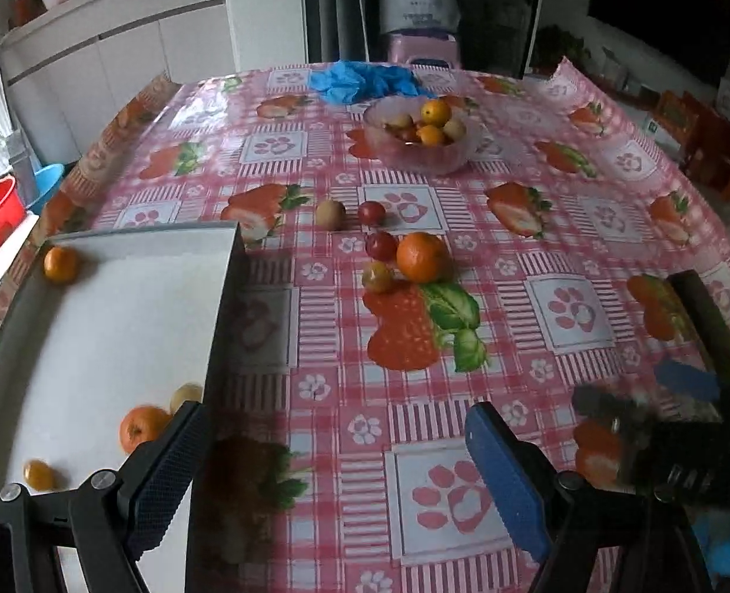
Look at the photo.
Prompt: Camera-to-pixel x=222, y=214 range?
Response: 31.8 centimetres.

Prompt: What distance is pixel x=325, y=592 from the camera at?
Response: 14.6 centimetres.

Prompt: pixel x=236, y=109 further from lens than pixel x=148, y=27
True or false?
Response: False.

Prompt: Quick one: pixel x=293, y=68 or pixel x=151, y=302, which is farther out from the camera?
Response: Pixel x=293, y=68.

Prompt: how far away is pixel x=232, y=42 from the camera in this shot
Response: 100.7 centimetres.

Prompt: Judging from the image, how far is pixel x=232, y=42 from pixel x=236, y=109?
Response: 88.2 centimetres.

Prompt: how far between pixel x=222, y=214 and pixel x=148, y=27
Response: 132.8 centimetres.

